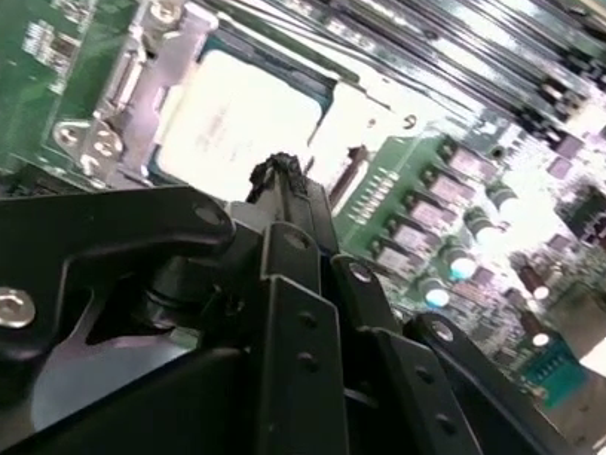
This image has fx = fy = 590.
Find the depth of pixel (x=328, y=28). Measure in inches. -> 6.9 in.
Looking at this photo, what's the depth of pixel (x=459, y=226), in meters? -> 0.215 m.
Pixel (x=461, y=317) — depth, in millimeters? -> 235 mm.
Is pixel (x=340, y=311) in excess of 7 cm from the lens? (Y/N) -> Y.
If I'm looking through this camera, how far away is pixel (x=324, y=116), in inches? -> 7.2 in.
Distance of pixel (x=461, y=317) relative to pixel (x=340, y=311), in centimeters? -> 13.1 cm.
